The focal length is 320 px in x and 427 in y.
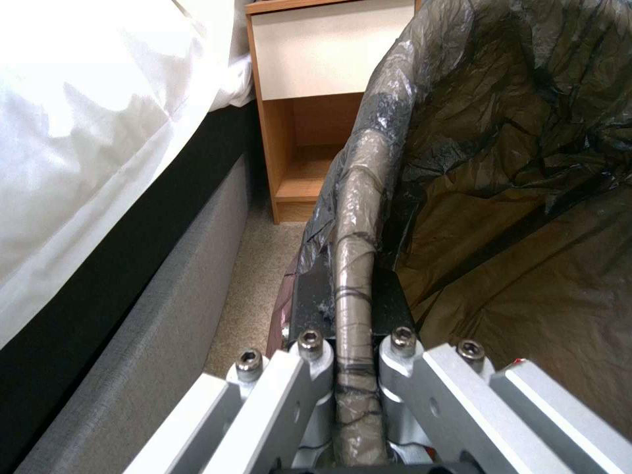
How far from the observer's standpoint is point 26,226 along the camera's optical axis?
0.257m

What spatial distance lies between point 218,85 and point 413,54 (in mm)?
419

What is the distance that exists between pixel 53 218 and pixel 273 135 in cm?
61.9

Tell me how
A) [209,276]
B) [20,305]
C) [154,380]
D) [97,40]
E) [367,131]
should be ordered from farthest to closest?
1. [209,276]
2. [154,380]
3. [97,40]
4. [20,305]
5. [367,131]

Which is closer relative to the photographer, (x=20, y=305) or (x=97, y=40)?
(x=20, y=305)

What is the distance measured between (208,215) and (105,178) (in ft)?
0.960

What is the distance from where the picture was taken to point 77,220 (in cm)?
31.0

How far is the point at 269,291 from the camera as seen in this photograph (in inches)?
28.93

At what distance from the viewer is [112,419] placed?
0.387 metres

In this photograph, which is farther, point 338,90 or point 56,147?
point 338,90

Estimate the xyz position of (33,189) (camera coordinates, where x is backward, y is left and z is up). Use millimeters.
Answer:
(-262, 234, 31)

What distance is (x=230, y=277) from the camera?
75.8cm

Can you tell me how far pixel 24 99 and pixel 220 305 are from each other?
0.476 meters

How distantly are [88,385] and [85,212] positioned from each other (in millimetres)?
163

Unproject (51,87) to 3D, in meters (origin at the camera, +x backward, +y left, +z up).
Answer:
(-0.280, 0.233, 0.101)

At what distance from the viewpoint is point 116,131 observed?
345 mm

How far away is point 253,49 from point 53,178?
54.3 cm

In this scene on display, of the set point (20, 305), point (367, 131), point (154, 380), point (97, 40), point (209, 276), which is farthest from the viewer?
point (209, 276)

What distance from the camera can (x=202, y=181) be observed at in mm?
603

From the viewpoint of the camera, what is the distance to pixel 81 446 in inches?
13.59

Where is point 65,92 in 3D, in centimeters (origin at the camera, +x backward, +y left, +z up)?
(-29.1, 23.0, 10.2)

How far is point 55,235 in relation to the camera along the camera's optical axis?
0.286 metres
